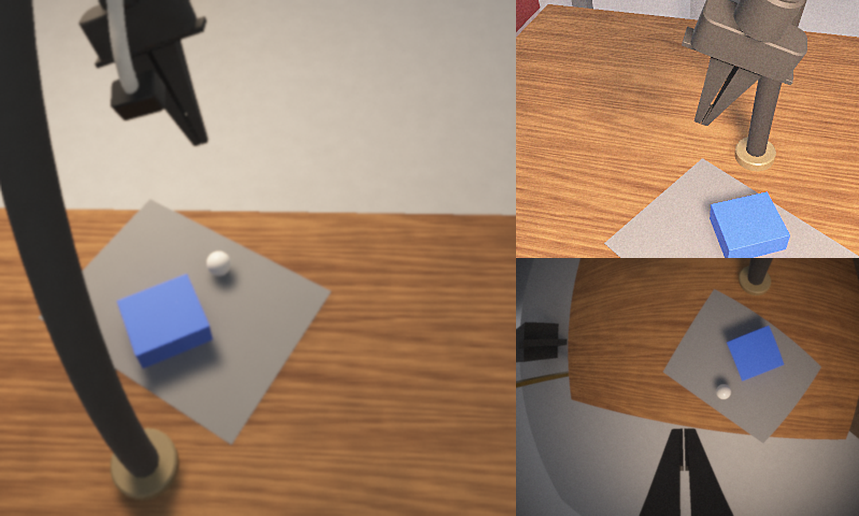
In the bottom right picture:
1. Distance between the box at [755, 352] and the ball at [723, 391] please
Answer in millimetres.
125 millimeters.
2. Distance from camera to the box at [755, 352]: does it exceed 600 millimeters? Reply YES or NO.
NO.
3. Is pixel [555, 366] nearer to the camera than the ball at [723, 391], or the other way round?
The ball at [723, 391].
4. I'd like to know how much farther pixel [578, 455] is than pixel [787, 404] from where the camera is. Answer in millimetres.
1520 millimeters.
